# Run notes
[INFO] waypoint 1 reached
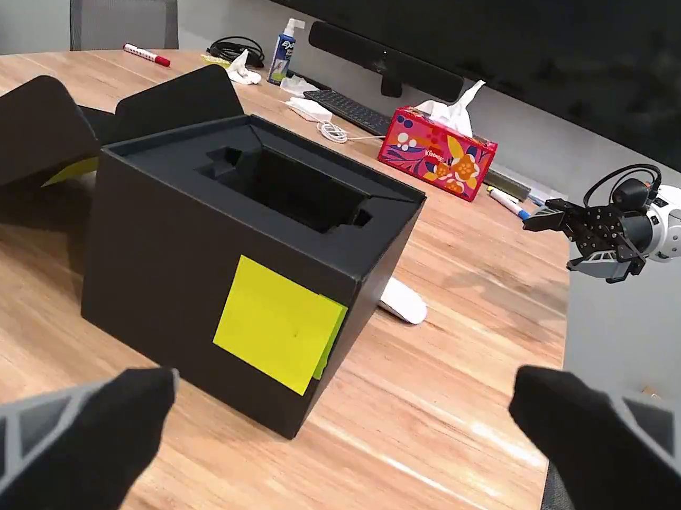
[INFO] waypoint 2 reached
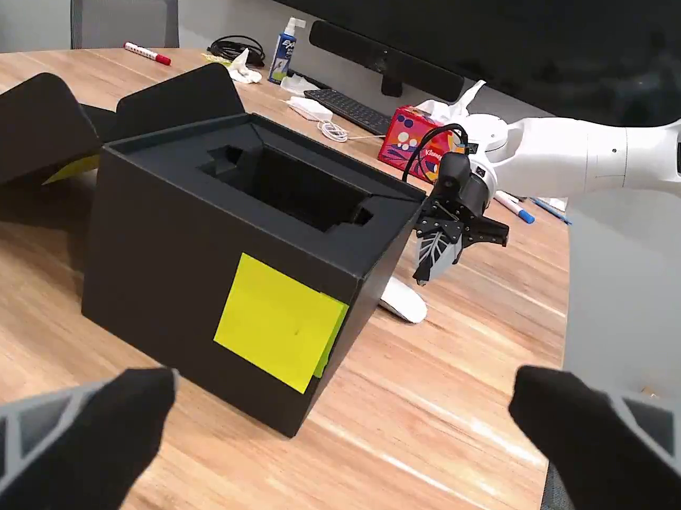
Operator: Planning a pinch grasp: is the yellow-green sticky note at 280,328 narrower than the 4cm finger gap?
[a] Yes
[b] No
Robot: b
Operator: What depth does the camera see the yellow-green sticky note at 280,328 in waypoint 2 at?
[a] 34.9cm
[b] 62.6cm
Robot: a
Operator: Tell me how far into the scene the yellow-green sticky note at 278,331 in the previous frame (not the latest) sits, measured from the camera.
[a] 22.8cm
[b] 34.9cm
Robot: b
